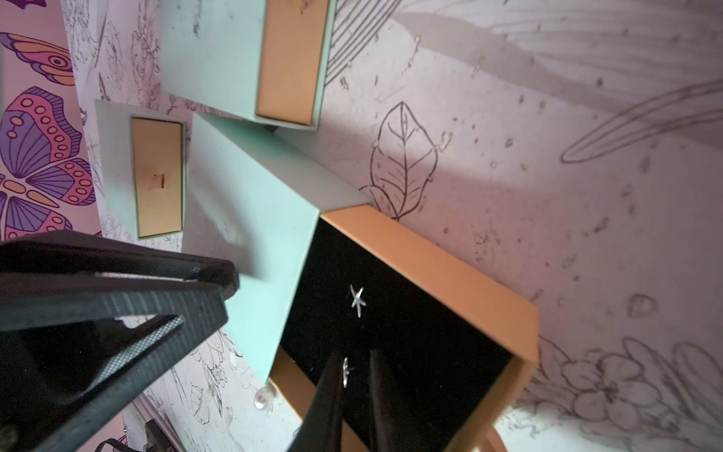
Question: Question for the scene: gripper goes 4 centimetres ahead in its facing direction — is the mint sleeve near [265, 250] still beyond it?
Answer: no

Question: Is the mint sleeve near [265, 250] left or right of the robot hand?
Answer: left

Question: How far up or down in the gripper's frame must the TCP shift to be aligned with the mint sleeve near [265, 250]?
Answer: 3.0 centimetres up

